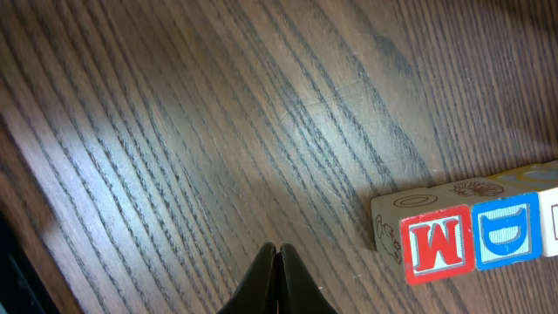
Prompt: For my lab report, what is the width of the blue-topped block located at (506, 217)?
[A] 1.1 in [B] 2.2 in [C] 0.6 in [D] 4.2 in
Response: [A]

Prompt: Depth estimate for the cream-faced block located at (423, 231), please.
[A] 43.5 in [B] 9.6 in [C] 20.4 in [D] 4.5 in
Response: [D]

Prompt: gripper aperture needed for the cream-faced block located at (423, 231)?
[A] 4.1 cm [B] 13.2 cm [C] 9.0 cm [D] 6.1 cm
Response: [A]

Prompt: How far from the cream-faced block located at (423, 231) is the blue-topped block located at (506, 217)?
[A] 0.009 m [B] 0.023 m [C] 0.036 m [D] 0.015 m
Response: [C]

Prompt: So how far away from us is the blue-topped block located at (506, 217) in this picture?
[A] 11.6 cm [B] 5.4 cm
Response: [A]

